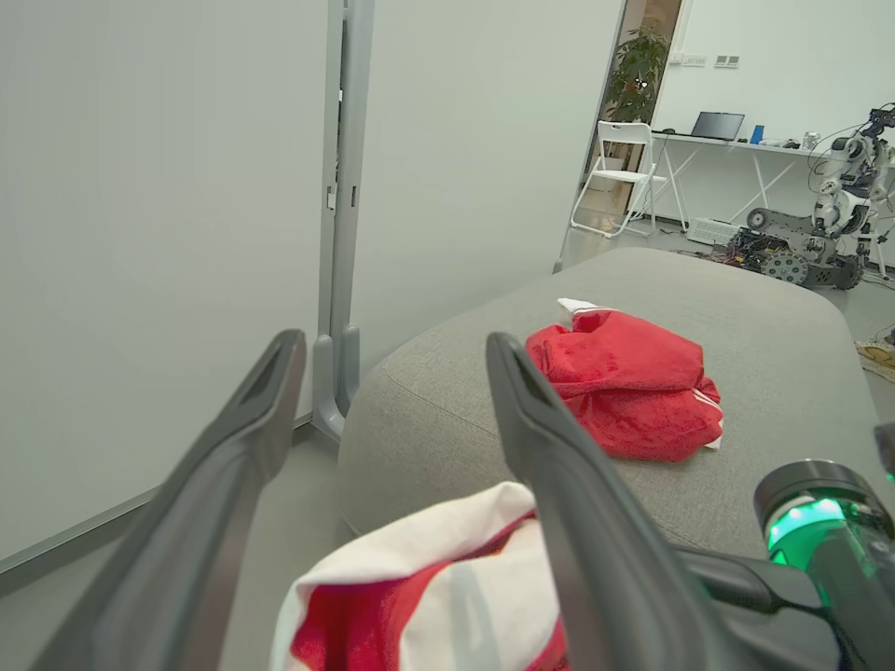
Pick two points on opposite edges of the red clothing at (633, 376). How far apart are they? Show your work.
Real size ~ 16.9 cm
Opposite edges: (583, 309), (692, 454)
Size in the image = sqrt((692 - 583)**2 + (454 - 309)**2) = 181 px
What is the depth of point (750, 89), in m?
3.092
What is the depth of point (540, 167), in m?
1.213
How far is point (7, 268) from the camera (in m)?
0.446
